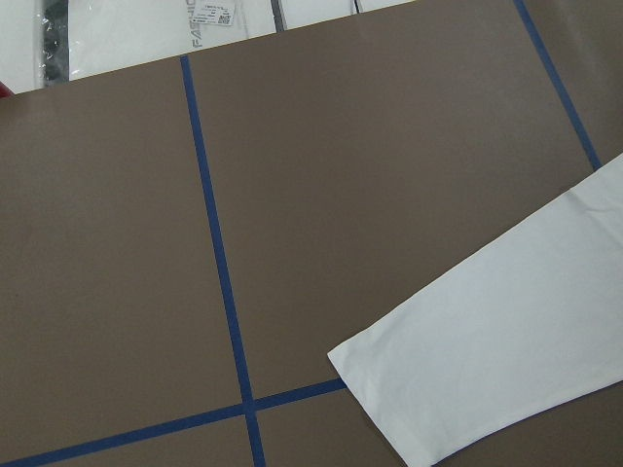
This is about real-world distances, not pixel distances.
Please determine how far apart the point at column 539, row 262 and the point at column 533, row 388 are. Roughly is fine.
12cm
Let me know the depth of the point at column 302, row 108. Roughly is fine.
51cm
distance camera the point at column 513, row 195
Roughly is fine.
47cm
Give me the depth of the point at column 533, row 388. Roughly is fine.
41cm
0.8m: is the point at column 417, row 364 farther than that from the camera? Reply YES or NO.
NO
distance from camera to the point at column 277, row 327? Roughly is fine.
44cm
